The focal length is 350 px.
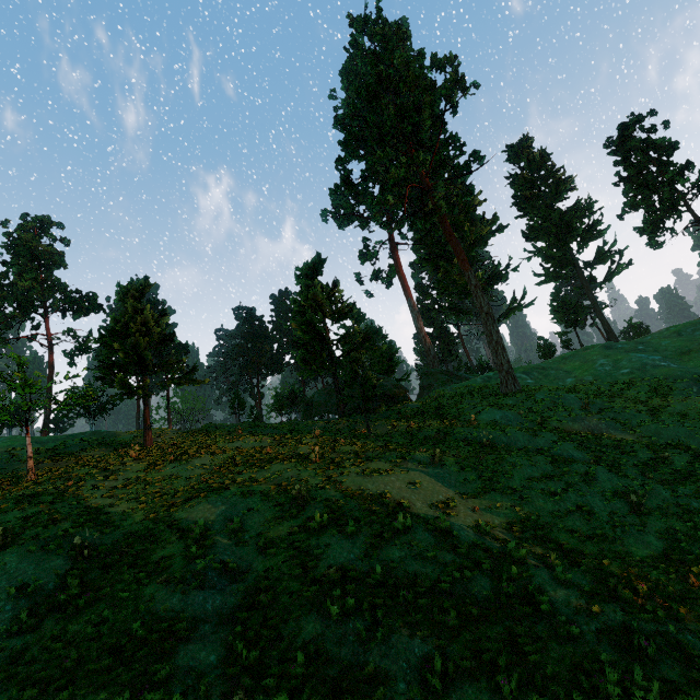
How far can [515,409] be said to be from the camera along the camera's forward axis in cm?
2708

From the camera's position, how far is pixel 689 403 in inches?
986

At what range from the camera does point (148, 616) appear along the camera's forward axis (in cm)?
811

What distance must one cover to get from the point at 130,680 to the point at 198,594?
2187 millimetres

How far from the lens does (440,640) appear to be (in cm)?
727

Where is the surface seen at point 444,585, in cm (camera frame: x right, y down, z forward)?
(239, 595, 883)

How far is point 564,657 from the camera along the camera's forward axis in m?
6.84

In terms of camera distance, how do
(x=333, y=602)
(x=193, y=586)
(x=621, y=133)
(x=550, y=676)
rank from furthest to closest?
(x=621, y=133) → (x=193, y=586) → (x=333, y=602) → (x=550, y=676)

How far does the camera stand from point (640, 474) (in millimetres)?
17219

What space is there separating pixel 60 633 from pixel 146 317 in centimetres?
2241

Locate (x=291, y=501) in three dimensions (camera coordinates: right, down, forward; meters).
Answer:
(-2.23, 5.77, 13.34)

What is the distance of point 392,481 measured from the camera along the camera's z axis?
15.1 metres

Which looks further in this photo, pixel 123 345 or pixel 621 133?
pixel 621 133

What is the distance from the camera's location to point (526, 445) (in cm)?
2002

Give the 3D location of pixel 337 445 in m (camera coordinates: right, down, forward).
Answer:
(-0.71, 5.39, 19.72)

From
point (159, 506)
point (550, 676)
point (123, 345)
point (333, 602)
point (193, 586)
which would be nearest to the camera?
point (550, 676)

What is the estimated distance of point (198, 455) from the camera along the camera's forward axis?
18.9m

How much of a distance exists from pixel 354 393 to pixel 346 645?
28.4 metres

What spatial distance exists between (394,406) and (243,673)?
101 ft

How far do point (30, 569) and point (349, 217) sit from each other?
64709 mm

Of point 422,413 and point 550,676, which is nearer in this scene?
point 550,676

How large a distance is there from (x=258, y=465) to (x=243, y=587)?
7.86m

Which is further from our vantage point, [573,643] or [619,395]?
[619,395]
